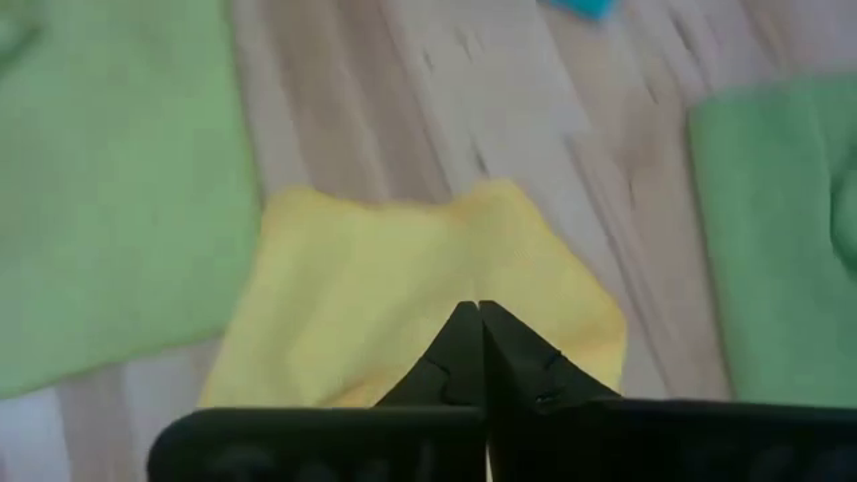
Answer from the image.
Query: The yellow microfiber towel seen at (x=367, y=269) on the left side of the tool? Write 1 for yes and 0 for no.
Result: 1
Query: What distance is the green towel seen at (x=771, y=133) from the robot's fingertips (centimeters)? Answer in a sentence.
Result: The gap from the gripper tips to the green towel seen at (x=771, y=133) is around 24.2 centimeters.
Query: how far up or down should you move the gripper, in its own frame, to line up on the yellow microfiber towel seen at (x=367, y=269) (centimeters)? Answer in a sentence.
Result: The up/down offset of the yellow microfiber towel seen at (x=367, y=269) from the tool axis, in gripper coordinates, is 4.6 centimeters down.
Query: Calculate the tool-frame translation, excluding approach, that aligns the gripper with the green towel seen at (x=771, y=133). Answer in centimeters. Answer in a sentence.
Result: To line the gripper up with the green towel seen at (x=771, y=133) in its own frame, it should move 18.2 centimeters right and 2.9 centimeters up.
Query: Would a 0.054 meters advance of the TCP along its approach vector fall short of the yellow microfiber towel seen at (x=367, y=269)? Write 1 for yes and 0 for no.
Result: 1
